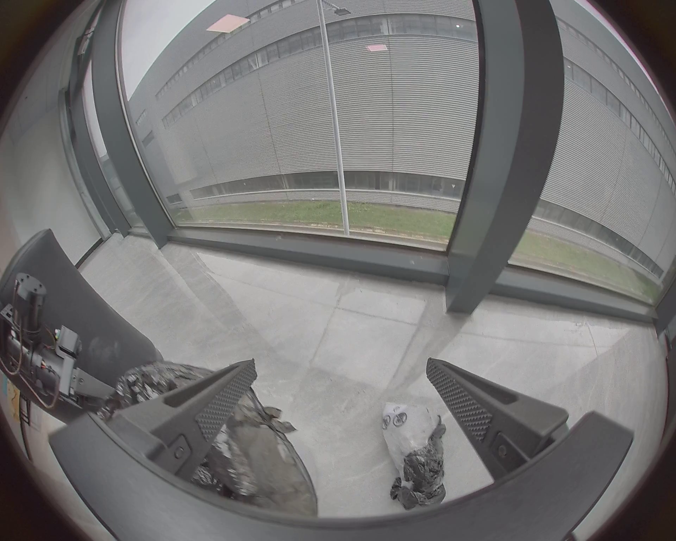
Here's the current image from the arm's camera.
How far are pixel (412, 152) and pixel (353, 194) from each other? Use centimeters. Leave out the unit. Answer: 17.4
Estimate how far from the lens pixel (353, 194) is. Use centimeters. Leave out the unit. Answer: 44.3
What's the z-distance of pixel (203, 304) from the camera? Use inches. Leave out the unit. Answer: 19.3
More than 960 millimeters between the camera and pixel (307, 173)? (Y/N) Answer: N
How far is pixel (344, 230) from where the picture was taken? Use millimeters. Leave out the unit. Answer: 531
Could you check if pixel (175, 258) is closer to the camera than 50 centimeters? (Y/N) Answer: N
